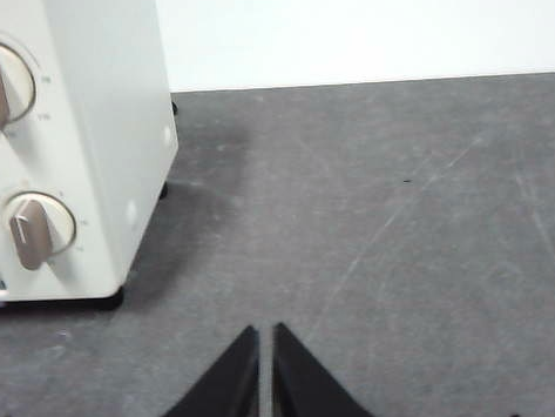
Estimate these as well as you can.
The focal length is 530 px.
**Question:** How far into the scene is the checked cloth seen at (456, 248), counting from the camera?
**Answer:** can't see any checked cloth

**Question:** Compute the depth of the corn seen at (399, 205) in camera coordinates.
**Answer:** no corn in view

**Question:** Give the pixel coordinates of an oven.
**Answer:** (31, 122)

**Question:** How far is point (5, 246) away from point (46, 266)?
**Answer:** about 1 in

